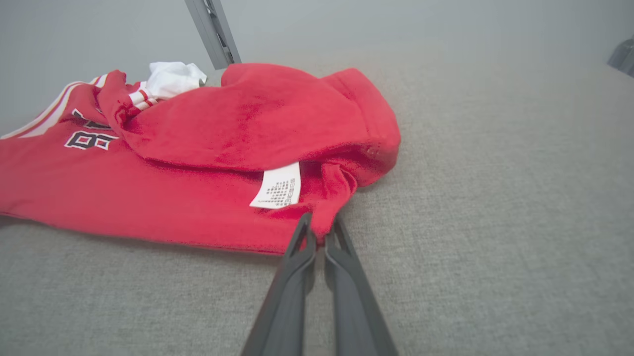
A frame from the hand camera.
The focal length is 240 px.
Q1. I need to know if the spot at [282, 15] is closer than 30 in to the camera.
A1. yep

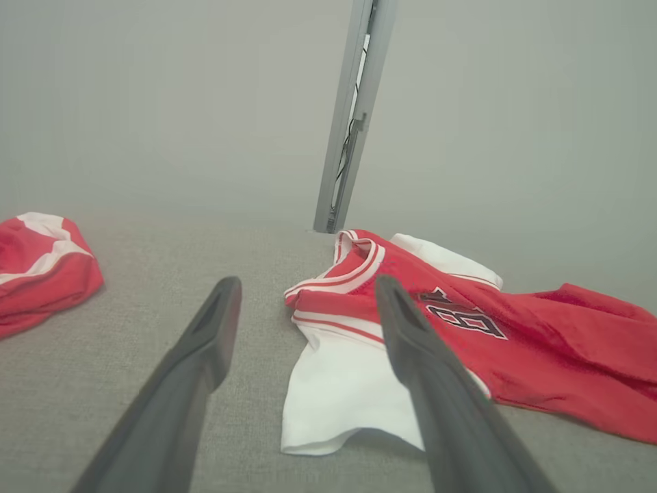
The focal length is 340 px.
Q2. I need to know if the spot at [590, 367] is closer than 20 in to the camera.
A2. yep

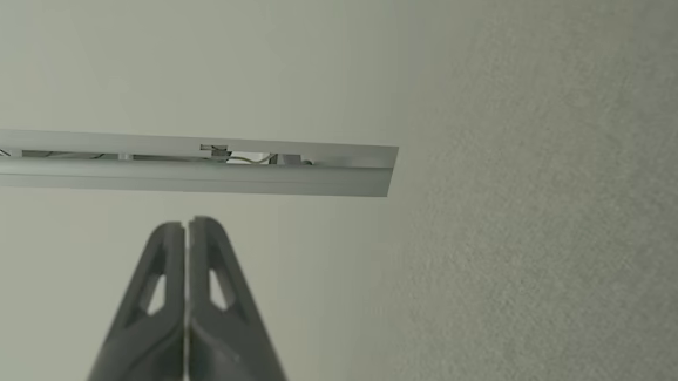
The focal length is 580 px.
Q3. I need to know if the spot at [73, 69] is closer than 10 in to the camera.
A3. nope

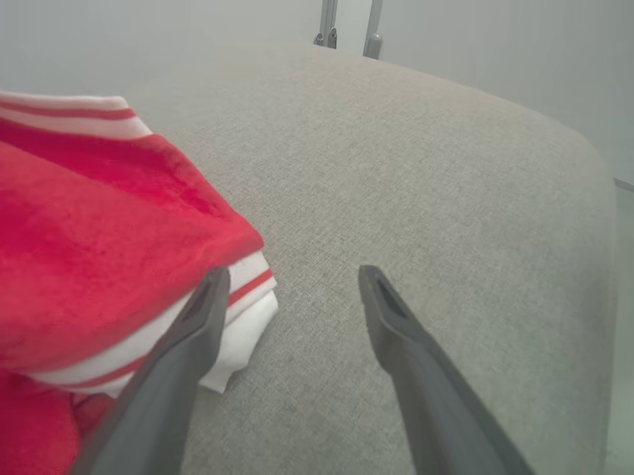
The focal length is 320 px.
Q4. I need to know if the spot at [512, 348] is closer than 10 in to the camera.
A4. yep

